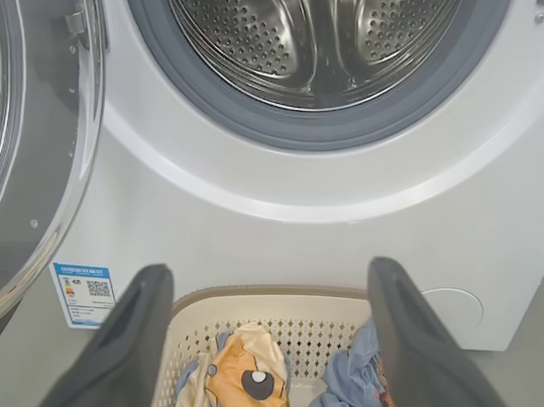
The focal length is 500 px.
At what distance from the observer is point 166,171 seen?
511mm

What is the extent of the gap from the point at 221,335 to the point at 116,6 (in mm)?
364

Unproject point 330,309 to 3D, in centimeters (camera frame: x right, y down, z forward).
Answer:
(6.7, 12.3, 58.0)

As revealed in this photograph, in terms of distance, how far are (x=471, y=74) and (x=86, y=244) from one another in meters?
0.45

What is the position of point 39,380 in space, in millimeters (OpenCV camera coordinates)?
(-282, 216, 615)

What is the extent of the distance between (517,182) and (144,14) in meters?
0.39

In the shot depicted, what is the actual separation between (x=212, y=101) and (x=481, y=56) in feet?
0.82

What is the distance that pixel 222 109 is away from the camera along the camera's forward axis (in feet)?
1.59

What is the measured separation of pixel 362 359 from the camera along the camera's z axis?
534mm

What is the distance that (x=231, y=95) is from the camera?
1.595 feet

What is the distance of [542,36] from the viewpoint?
1.384ft

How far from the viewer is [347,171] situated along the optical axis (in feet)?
1.70

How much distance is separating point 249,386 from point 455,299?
0.26 meters

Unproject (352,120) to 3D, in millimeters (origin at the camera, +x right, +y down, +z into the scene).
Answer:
(79, -81, 485)

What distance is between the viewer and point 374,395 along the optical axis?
52.2 cm

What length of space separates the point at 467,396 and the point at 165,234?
1.660 ft

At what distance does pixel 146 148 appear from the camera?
50.3cm

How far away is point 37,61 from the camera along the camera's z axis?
0.34m
